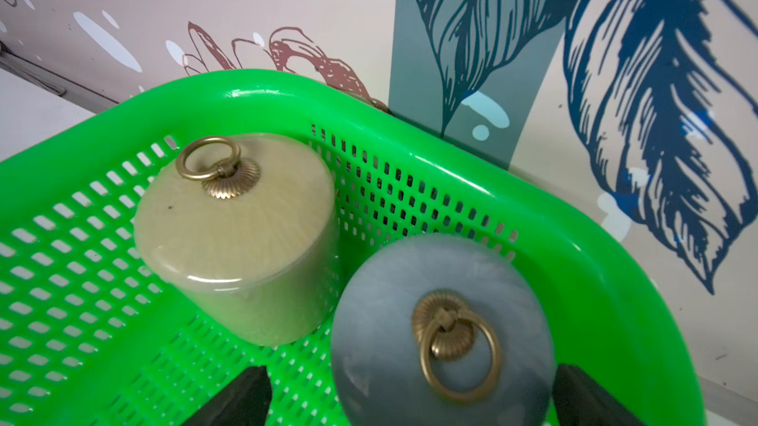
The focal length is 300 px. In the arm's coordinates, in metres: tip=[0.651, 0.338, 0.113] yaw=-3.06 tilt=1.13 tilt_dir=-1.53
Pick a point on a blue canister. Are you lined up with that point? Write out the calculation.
Blue canister: at (441, 343)
Spot straight below the gripper: (410, 381)
Gap right in the image ≈ 0.009 m
Gap up in the image ≈ 0.009 m
Image right, in the arm's axes = (cos(yaw), sin(yaw)) = (cos(-3.06), sin(-3.06)) = (-0.997, -0.082)
Image up, in the arm's axes = (-sin(yaw), cos(yaw)) = (0.082, -0.997)
Move = gap right × image right + gap up × image up = 0.009 × (-0.997, -0.082) + 0.009 × (0.082, -0.997) = (-0.008, -0.010) m
New position = tip + move = (0.651, 0.338) + (-0.008, -0.010) = (0.643, 0.328) m
Distance to move = √((-0.008)² + (-0.010)²) = 0.013 m
Lined up (within 0.02 m)? 0.013 < 0.02, so yes
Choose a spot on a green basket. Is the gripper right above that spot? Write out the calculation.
Green basket: at (106, 358)
Spot straight below the gripper: (410, 381)
Gap right in the image ≈ -0.157 m
Gap up in the image ≈ 0.020 m
Image right, in the arm's axes = (cos(yaw), sin(yaw)) = (cos(-3.06), sin(-3.06)) = (-0.997, -0.082)
Image up, in the arm's axes = (-sin(yaw), cos(yaw)) = (0.082, -0.997)
Move = gap right × image right + gap up × image up = -0.157 × (-0.997, -0.082) + 0.020 × (0.082, -0.997) = (0.158, -0.007) m
New position = tip + move = (0.651, 0.338) + (0.158, -0.007) = (0.809, 0.331) m
Distance to move = √(0.158² + (-0.007)²) = 0.158 m
Lined up (within 0.02 m)? 0.158 ≥ 0.02, so no
